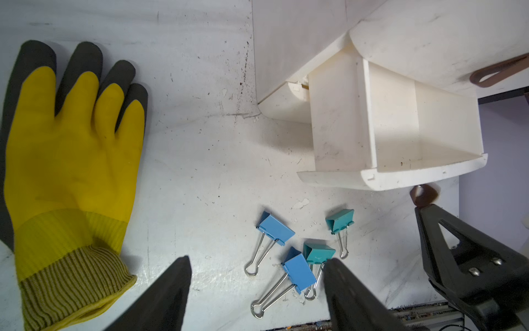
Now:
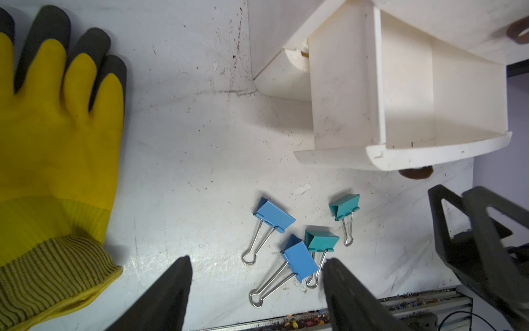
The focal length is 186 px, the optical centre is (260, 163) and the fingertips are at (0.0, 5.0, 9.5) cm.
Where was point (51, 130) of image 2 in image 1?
[82, 149]
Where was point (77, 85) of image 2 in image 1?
[107, 110]
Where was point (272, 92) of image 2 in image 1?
[275, 115]
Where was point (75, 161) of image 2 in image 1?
[100, 177]
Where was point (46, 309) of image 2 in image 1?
[70, 314]
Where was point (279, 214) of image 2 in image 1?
[280, 228]
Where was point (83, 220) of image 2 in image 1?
[103, 232]
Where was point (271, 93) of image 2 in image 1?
[273, 116]
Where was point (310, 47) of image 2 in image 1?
[310, 82]
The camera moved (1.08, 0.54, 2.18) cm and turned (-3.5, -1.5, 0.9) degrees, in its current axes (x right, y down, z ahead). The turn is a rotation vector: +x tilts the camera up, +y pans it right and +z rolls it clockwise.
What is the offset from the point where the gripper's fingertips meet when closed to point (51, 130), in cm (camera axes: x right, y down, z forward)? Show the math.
Same point in image 1: (82, 149)
Lens distortion: small
Corrected for the turn = (82, 149) rotated by (3.5, 1.5, -0.9) degrees = (90, 141)
Parallax in x = 90 - 51 = 39 px
Pixels from centre = 90 - 260 = -170 px
Depth = (focal length × move right - pixels from centre × move ahead) / parallax = (186 × 1.08 - (-170) × 2.18) / 39 = (200.88 - (-370.6)) / 39 = 571.48 / 39 = 14.7 cm
Right of the camera ≈ -16.6 cm
Down from the camera ≈ -2.4 cm
From the fingertips = (right, down, depth) - fingertips = (-16.6, -2.4, 14.7) - (0.0, 5.0, 9.5) = (-16.6, -7.4, 5.2) cm
If I closed now, would that point be between the fingertips? no
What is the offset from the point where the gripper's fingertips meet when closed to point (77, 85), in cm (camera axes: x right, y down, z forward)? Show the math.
Same point in image 1: (107, 110)
Lens distortion: small
Corrected for the turn = (107, 110) rotated by (3.5, 1.5, -0.9) degrees = (111, 101)
Parallax in x = 111 - 77 = 34 px
Pixels from centre = 111 - 260 = -149 px
Depth = (focal length × move right - pixels from centre × move ahead) / parallax = (186 × 1.08 - (-149) × 2.18) / 34 = (200.88 - (-324.82)) / 34 = 525.7 / 34 = 15.5 cm
Right of the camera ≈ -15.3 cm
Down from the camera ≈ -6.1 cm
From the fingertips = (right, down, depth) - fingertips = (-15.3, -6.1, 15.5) - (0.0, 5.0, 9.5) = (-15.3, -11.1, 6.0) cm
If I closed now, would that point be between the fingertips? no
